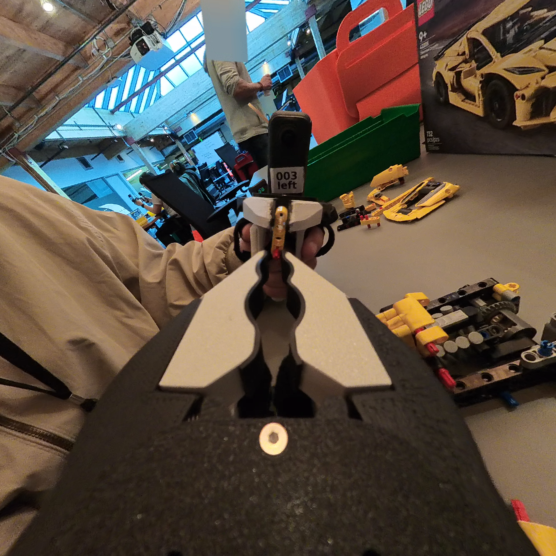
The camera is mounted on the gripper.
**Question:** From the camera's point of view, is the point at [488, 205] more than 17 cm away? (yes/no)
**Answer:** Yes

